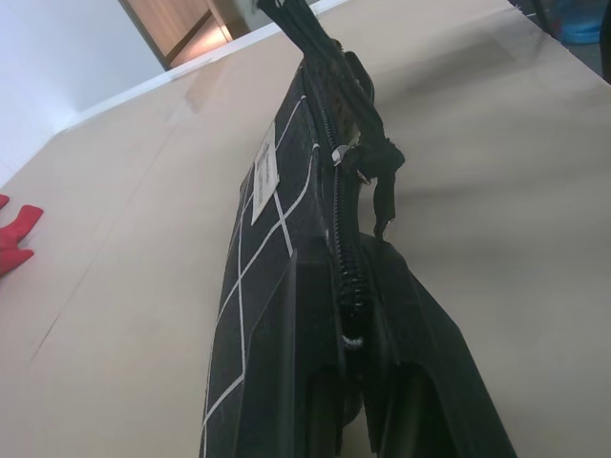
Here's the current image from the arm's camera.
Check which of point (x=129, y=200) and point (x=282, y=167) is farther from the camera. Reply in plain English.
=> Point (x=129, y=200) is deeper.
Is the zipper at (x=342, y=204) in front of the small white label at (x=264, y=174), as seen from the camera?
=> yes
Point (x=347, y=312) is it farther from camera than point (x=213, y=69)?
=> no
